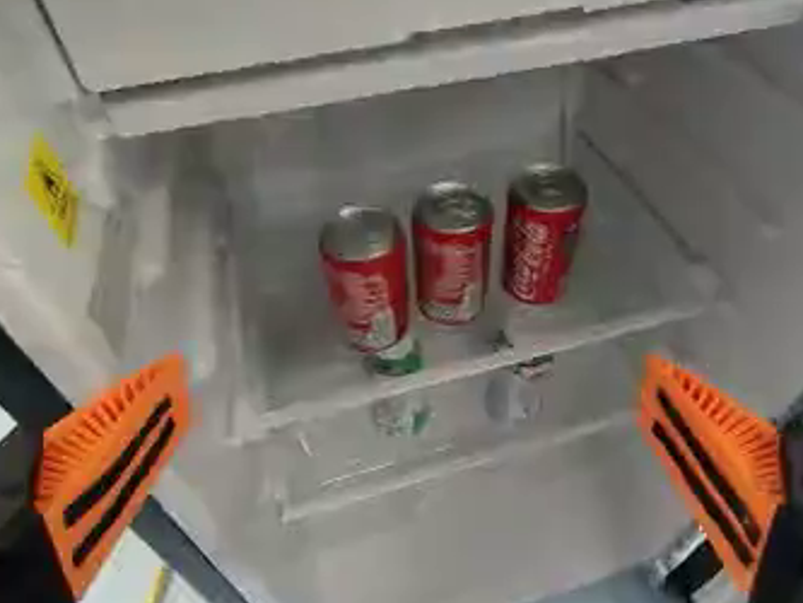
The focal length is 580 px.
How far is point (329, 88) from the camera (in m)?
0.26
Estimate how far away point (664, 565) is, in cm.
66.5
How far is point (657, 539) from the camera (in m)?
0.68
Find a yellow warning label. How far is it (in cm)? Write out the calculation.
Location: (49, 186)
Opposite edges: (31, 152), (73, 231)
Size in pixels = sqrt((73 - 31)**2 + (231 - 152)**2) = 89 px
True size ~ 3.1 cm
Distance = focal length * true size / size in pixels = 580 * 3.1 / 89 = 20.2 cm
